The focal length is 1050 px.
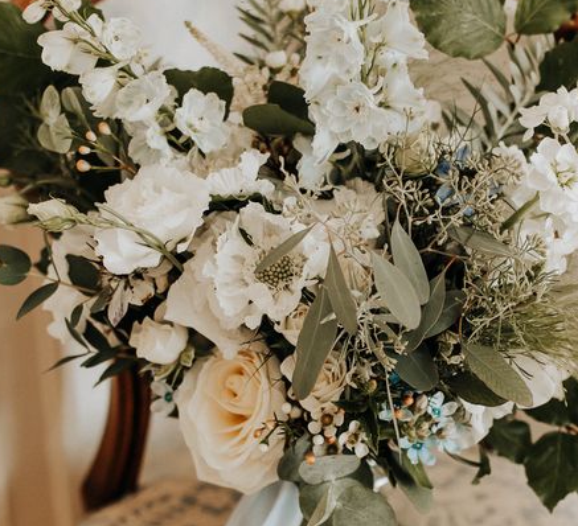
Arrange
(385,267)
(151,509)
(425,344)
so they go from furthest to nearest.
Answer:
(151,509) > (425,344) > (385,267)

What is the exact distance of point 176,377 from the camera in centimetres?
71

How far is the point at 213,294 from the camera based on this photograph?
621 mm

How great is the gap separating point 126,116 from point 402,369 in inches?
8.7

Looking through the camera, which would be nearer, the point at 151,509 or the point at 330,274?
the point at 330,274

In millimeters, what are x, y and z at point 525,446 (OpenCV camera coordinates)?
(172, 133, 757)

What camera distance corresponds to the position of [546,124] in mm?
696

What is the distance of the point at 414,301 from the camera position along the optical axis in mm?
553

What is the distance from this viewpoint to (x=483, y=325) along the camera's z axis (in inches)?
24.5

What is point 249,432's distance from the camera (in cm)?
65

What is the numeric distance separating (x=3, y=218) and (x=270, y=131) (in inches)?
7.3

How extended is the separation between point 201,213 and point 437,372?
17cm

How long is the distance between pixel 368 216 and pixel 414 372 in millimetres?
98

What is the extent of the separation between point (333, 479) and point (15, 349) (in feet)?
1.33

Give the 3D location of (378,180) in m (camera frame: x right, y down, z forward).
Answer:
(0.06, -0.05, 0.65)

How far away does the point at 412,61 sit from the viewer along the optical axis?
2.43 feet

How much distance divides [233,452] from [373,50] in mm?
266

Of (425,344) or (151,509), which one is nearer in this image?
(425,344)

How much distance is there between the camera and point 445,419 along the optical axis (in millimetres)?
656

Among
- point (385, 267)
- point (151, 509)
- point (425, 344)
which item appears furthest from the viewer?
point (151, 509)

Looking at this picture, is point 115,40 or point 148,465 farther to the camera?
point 148,465

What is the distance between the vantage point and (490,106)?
0.73 metres

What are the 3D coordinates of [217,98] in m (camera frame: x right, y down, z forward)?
(-0.04, -0.10, 0.64)
